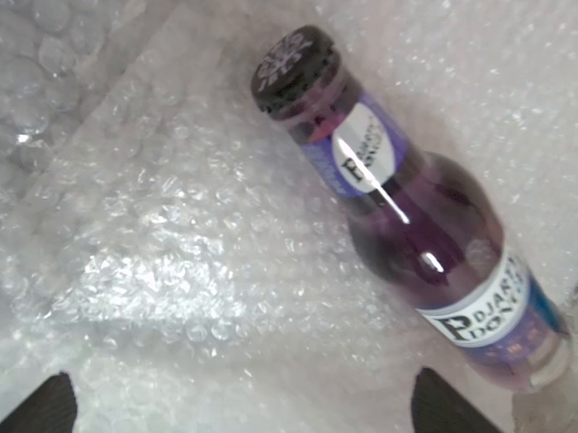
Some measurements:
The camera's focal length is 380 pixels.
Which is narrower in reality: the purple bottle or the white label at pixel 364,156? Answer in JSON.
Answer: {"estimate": "white label"}
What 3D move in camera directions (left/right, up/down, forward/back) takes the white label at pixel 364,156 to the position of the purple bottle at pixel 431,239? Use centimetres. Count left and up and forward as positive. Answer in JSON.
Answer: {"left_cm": -2.9, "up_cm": -2.8, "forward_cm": 1.3}
